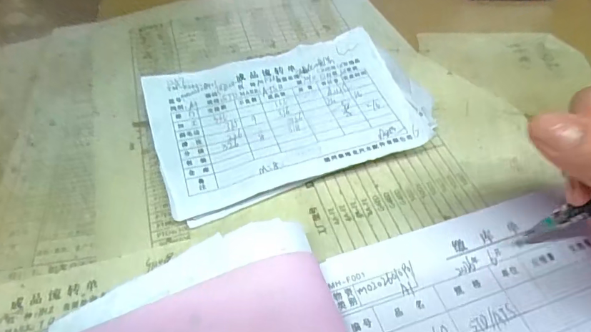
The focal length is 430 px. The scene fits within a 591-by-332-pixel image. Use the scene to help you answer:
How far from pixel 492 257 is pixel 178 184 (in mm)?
160

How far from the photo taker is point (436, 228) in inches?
8.56

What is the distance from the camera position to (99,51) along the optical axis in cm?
30.4

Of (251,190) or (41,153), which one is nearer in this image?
(251,190)

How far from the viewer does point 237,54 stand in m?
0.303

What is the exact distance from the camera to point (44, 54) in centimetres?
31.1

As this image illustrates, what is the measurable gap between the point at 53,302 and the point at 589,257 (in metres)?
0.252

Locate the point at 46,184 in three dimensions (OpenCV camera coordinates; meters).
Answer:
(-0.139, 0.011, 0.243)

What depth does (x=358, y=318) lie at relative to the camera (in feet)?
0.616

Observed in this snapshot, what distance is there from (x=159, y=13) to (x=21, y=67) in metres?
0.104

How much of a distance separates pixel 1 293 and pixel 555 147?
0.250 metres

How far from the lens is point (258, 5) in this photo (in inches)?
13.36

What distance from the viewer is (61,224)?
22.8 cm

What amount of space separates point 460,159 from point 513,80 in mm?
82

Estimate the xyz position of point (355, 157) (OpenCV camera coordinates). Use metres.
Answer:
(0.032, -0.004, 0.235)

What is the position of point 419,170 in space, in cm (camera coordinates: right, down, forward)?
(7.0, 0.3, 24.4)

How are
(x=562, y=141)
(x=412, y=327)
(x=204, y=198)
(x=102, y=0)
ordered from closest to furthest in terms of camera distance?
(x=562, y=141) → (x=412, y=327) → (x=204, y=198) → (x=102, y=0)

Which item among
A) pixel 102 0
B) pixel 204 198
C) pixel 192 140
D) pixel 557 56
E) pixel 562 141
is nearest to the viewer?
pixel 562 141

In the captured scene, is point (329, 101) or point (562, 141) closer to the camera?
point (562, 141)

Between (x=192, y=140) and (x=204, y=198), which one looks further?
(x=192, y=140)

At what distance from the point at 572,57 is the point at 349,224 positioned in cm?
20.7

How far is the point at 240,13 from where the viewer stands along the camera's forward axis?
1.085ft

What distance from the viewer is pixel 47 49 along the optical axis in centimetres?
31.5
